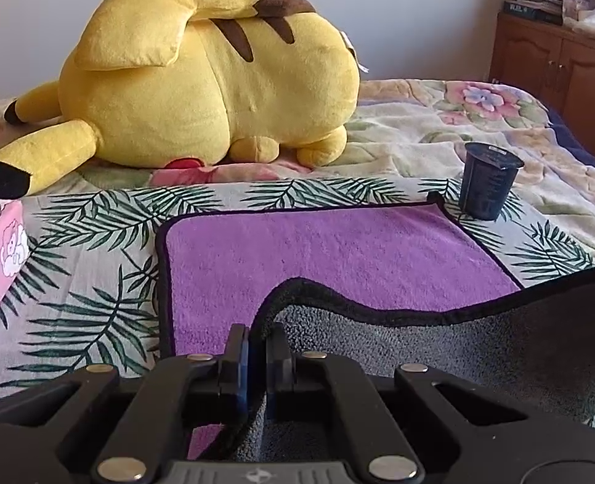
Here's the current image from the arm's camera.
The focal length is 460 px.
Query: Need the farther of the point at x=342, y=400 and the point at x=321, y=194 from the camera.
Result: That's the point at x=321, y=194.
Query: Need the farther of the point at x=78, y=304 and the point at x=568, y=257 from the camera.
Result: That's the point at x=568, y=257.
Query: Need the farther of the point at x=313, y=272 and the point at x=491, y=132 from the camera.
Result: That's the point at x=491, y=132.
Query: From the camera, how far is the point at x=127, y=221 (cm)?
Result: It's 37.9 centimetres away.
